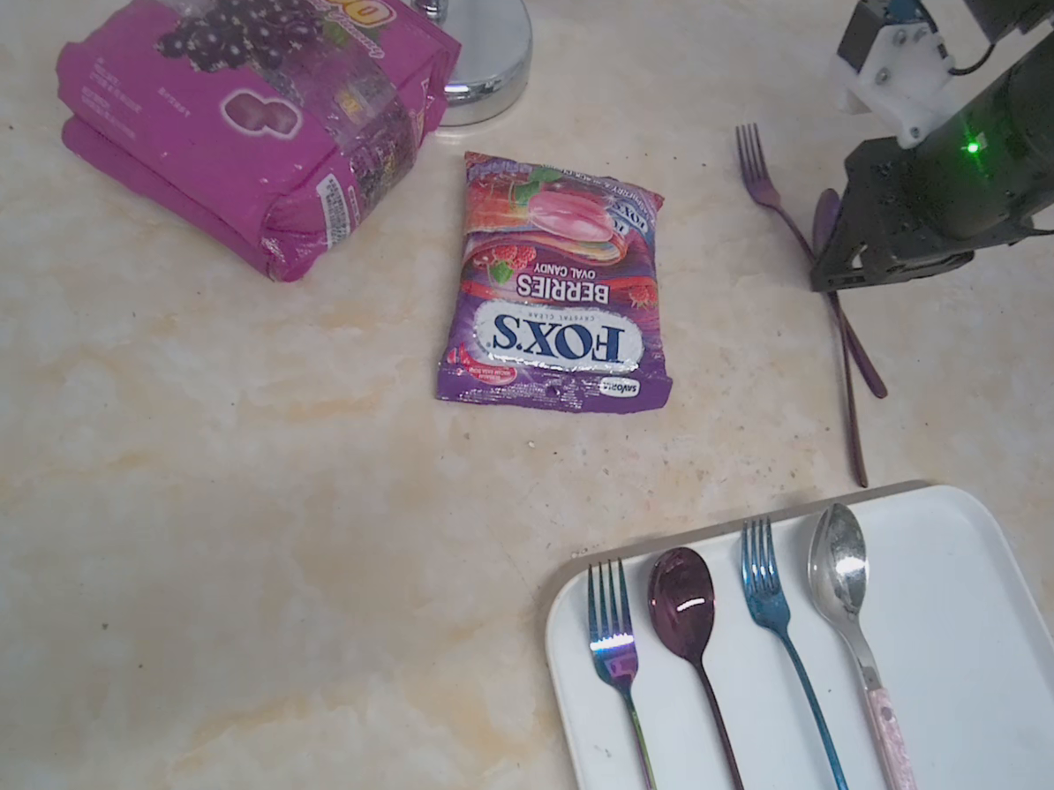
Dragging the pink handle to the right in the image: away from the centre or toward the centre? away from the centre
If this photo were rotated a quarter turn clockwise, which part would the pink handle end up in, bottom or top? bottom
